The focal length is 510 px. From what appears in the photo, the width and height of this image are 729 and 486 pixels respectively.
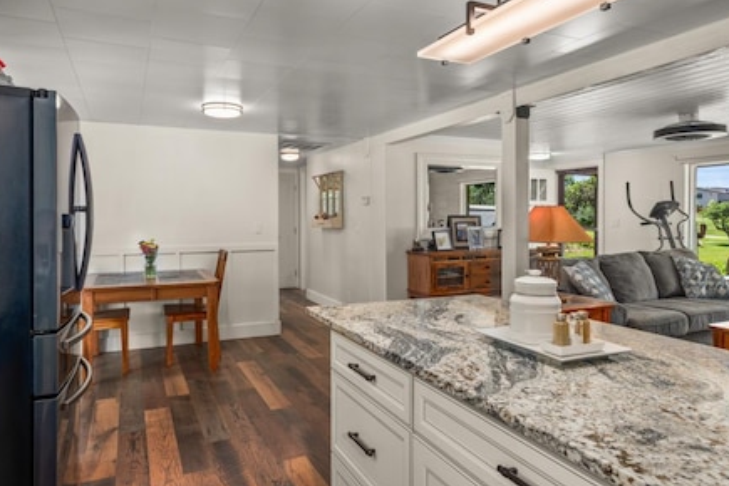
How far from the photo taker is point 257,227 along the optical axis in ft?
18.1

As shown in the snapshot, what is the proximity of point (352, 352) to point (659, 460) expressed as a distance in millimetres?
1168

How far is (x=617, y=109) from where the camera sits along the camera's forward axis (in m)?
4.58

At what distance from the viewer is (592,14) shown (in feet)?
7.59

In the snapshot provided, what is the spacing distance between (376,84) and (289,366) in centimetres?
247

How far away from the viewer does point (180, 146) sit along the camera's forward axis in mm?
5123

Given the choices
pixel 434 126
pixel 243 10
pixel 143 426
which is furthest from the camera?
pixel 434 126

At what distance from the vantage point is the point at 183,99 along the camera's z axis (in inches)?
153

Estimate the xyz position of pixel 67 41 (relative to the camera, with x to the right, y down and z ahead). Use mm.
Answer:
(-1575, -1072, 2581)

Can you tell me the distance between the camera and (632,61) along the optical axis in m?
2.88

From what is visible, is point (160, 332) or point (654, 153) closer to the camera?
point (160, 332)

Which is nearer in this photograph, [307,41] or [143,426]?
[307,41]

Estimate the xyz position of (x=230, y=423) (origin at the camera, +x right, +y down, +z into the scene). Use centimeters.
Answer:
(-85, 113, 323)

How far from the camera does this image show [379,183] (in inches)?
242

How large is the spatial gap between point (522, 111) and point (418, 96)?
2.61 ft

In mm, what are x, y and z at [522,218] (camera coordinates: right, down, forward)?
(1125, -180, 3657)

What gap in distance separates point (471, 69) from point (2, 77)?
2.52 metres

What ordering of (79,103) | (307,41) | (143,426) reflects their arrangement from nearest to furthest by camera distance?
(307,41) → (143,426) → (79,103)

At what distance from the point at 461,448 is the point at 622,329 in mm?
1050

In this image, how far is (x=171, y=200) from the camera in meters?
5.13

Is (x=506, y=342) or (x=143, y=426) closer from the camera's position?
(x=506, y=342)

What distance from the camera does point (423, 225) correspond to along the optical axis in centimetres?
647

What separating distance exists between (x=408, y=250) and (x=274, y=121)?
2429mm
